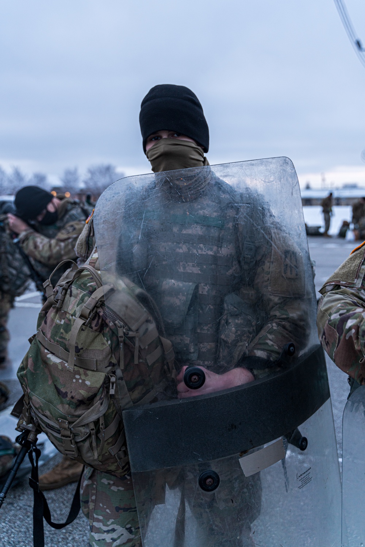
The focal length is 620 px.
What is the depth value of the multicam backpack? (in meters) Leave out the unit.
1.75
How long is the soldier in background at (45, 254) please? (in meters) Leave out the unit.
1.65
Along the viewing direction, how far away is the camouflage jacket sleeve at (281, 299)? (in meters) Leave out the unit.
1.79
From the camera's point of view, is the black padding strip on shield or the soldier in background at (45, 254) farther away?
soldier in background
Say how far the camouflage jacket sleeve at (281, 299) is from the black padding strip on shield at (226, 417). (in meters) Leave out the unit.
0.37
